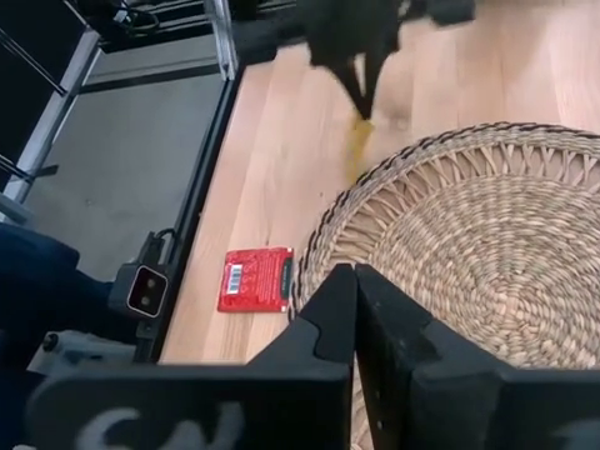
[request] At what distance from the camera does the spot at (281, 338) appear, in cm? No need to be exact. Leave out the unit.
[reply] 7
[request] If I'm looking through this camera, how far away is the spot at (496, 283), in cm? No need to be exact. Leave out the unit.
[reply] 33
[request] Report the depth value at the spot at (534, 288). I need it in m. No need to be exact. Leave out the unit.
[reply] 0.32
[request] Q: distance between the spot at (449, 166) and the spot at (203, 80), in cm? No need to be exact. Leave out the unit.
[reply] 179
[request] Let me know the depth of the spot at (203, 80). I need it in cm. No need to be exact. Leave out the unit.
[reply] 195
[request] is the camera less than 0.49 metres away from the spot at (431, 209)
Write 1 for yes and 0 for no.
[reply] 1
